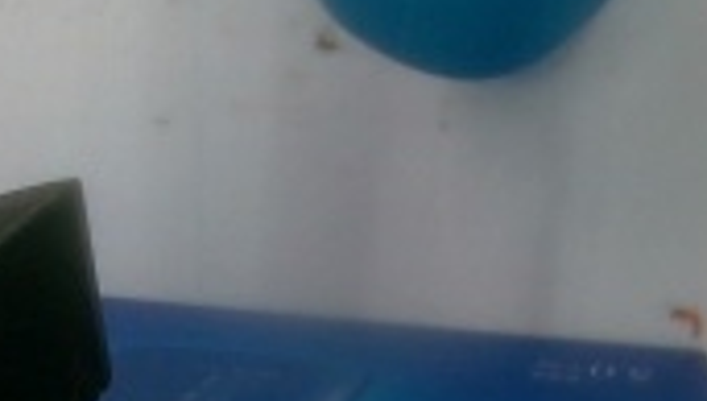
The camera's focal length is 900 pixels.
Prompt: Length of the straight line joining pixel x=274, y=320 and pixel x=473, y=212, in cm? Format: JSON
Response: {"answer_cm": 6.8}

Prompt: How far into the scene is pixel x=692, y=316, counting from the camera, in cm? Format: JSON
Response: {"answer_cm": 25.7}

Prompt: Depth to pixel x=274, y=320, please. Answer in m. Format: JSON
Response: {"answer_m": 0.275}

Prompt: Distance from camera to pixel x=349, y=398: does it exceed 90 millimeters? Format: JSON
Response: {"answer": true}

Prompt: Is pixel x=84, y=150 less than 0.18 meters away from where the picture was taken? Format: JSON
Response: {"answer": false}

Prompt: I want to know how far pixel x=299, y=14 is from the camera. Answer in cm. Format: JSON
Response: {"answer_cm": 27.0}

